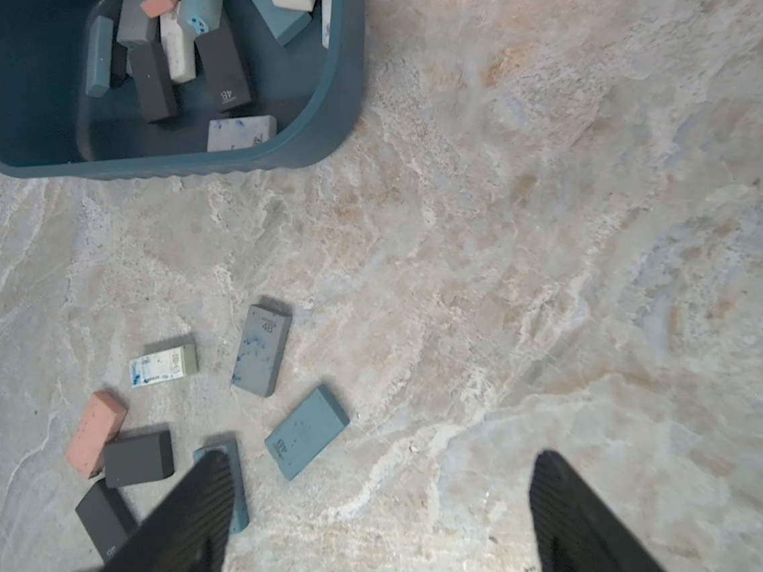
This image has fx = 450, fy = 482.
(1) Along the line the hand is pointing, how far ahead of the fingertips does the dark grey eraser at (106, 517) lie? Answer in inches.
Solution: 4.3 in.
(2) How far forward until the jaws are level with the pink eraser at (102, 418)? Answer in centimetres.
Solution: 14.1 cm.
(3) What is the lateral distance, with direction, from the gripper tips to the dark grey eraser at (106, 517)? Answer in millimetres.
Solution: Left: 172 mm.
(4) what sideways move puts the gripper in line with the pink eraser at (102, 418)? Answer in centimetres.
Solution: Left: 18.1 cm.
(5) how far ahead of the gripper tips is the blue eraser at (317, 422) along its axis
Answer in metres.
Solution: 0.110 m.
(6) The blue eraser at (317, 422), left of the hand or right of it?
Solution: Left.
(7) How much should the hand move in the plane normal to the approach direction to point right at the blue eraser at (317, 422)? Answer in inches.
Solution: Left: 1.5 in, down: 4.4 in.
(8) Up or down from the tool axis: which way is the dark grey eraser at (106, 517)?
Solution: Down.
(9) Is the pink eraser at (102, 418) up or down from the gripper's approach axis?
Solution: Down.
